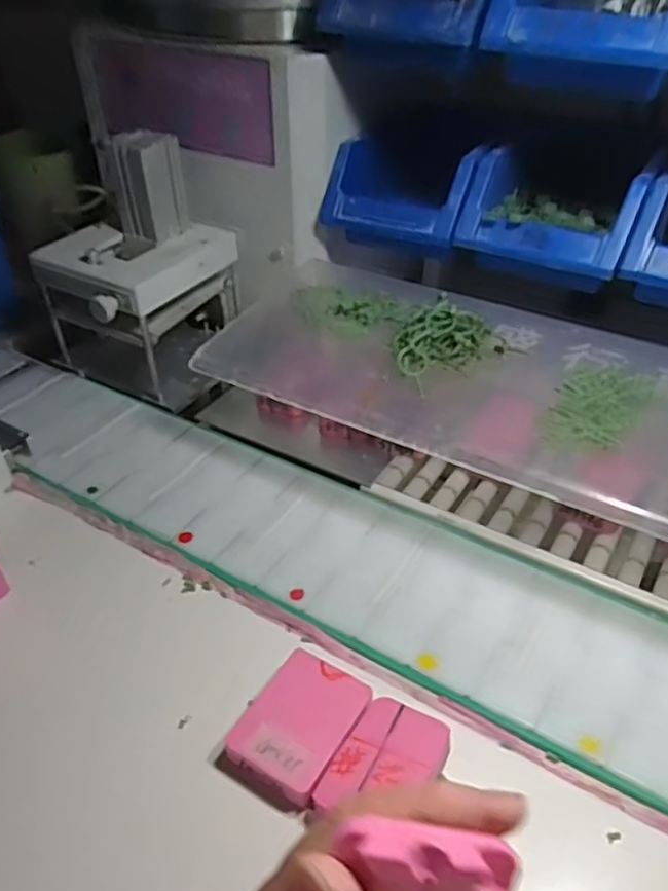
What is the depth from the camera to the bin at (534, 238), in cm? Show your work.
Opposite edges: (474, 174), (631, 232)
Actual size across the line of sight: about 13.0 cm
Size in pixels = sqrt((631 - 474)^2 + (232 - 174)^2) = 167 px
Focal length: about 670 px
Distance from the camera = focal length * actual size / size in pixels = 670 * 13.0 / 167 = 52.2 cm
